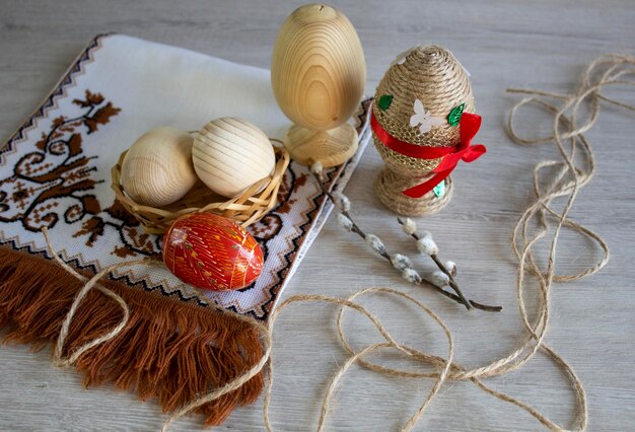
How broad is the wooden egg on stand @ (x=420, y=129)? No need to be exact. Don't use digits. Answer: six centimetres
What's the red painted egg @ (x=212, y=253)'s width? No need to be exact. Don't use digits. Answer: four centimetres
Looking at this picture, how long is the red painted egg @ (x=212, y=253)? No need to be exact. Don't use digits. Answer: six centimetres
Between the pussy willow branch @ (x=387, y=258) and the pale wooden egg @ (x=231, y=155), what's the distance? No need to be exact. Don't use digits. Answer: twelve centimetres
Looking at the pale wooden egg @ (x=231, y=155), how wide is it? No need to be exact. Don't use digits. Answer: five centimetres
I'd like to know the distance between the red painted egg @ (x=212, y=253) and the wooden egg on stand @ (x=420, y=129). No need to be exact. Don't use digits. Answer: fourteen centimetres
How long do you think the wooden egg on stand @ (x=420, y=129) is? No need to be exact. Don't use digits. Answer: ten centimetres
